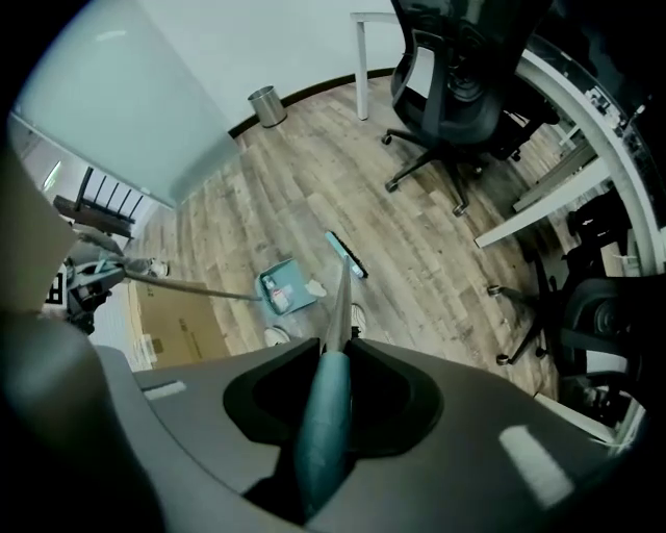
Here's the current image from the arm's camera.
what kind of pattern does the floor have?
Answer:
it has a wood-grain plank pattern in light brown and greyish tones.
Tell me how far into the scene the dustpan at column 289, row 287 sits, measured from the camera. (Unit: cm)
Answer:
Depth: 73.4 cm.
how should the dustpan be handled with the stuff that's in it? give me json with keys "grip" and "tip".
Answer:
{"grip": "hold it by the long handle", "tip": "keep the pan level so the litter doesn't slide out"}
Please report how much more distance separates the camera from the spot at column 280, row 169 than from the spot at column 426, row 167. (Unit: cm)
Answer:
12.8 cm more distance.
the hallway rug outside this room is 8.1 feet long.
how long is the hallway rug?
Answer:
the hallway rug is 8.1 feet long.
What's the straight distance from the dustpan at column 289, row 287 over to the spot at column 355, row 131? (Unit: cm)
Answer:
Around 109.4 cm.
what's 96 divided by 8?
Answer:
it's 12
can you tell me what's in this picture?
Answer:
it's a wide fisheye view of an office floor being swept, with a teal dustpan holding some litter, a broom, a cardboard box, a metal bin, and black office chairs by white desks.
